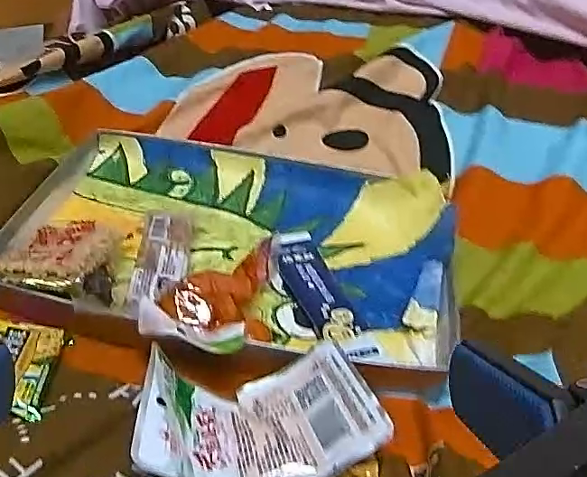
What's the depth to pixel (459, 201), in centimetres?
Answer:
60.4cm.
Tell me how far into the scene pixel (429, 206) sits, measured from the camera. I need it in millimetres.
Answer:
600mm.
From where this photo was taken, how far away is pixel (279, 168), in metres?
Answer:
0.643m.
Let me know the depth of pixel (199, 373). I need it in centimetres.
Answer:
44.0cm.
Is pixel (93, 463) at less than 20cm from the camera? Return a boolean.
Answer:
False
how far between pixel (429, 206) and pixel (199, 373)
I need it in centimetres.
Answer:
27.1cm.
